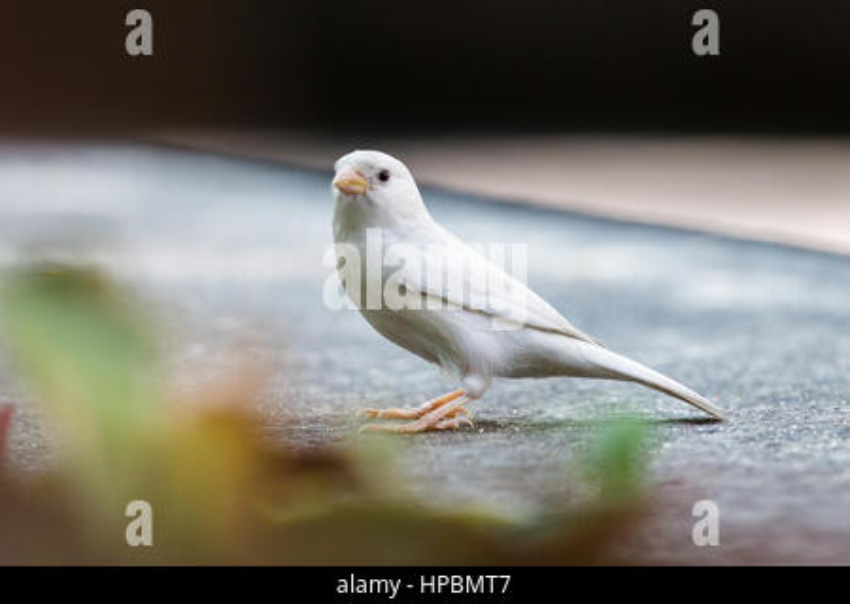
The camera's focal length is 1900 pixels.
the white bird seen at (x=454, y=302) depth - 51.9 centimeters
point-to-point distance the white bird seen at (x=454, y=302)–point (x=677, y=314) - 20.5 centimeters
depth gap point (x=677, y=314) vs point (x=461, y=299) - 18.6 centimeters
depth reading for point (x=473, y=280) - 52.4 centimeters
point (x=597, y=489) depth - 45.6 centimeters
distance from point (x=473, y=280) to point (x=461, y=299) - 0.8 centimeters
